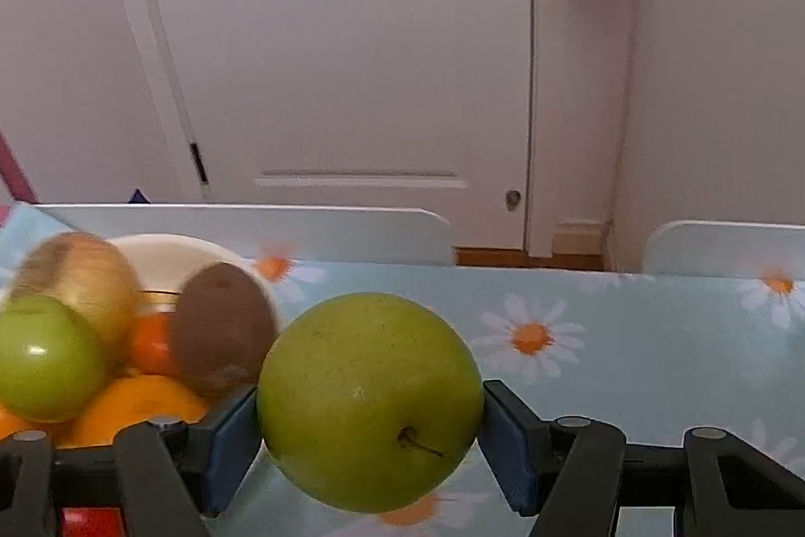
Question: I'm about to grab the green apple at [371, 394]. How wide is it? A rough figure will do.
Answer: Roughly 50 millimetres.

Question: Guess how far the kiwi is from the lens. A rough figure will do.
Answer: Roughly 241 millimetres.

Question: distance from camera to the green apple at [371, 394]? A rough figure will do.
Answer: Roughly 124 millimetres.

